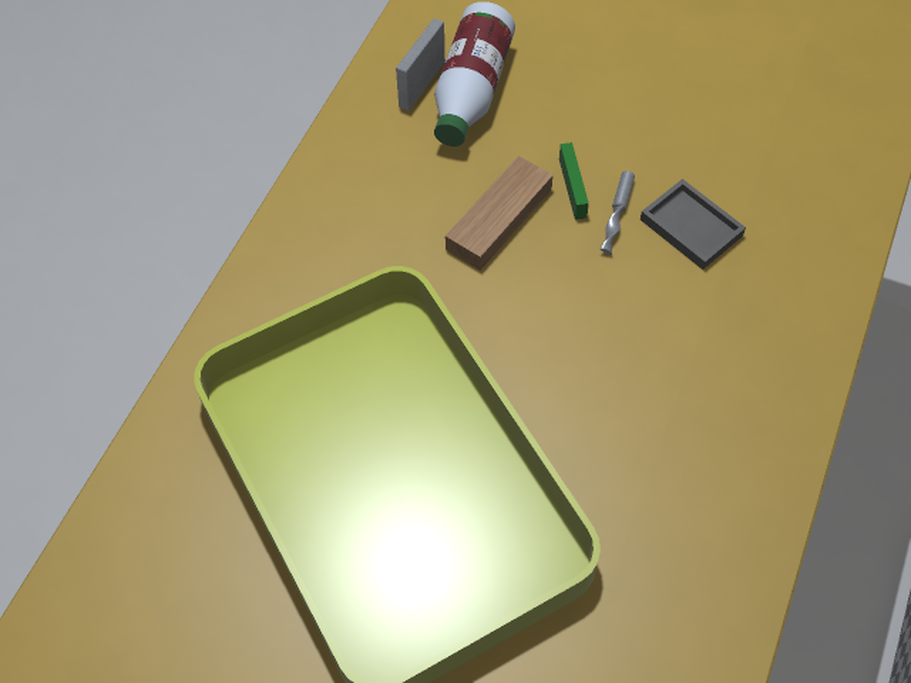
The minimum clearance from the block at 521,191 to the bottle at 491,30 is 1.9 inches.
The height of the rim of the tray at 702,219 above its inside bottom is 0.3 inches.
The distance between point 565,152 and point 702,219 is 5.5 inches.
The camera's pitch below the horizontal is 59°.
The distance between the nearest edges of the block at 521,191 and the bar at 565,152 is 0.5 inches.
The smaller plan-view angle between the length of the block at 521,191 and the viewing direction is 38°.
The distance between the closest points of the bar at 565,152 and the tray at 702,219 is 1.9 inches.
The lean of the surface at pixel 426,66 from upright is 0°.
